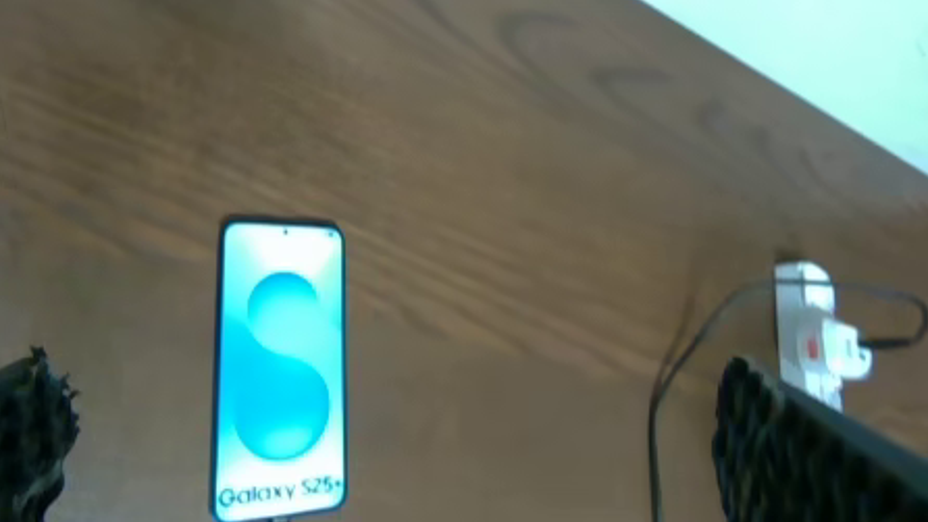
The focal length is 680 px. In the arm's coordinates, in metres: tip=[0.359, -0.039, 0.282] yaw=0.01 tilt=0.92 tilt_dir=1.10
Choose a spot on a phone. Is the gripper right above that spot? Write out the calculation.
Phone: at (281, 406)
Spot straight below the gripper: (88, 393)
Error right in the picture ≈ 0.098 m
Error up in the picture ≈ -0.005 m
Picture right, in the arm's axes = (cos(yaw), sin(yaw)) = (cos(0.01), sin(0.01)) = (1.000, 0.010)
Picture up, in the arm's axes = (-sin(yaw), cos(yaw)) = (-0.010, 1.000)
Move = error right × picture right + error up × picture up = 0.098 × (1.000, 0.010) + (-0.005) × (-0.010, 1.000) = (0.098, -0.004) m
New position = tip + move = (0.359, -0.039) + (0.098, -0.004) = (0.457, -0.043) m
Length of the move = √(0.098² + (-0.004)²) = 0.098 m
Lined up (within 0.02 m)? 0.098 ≥ 0.02, so no
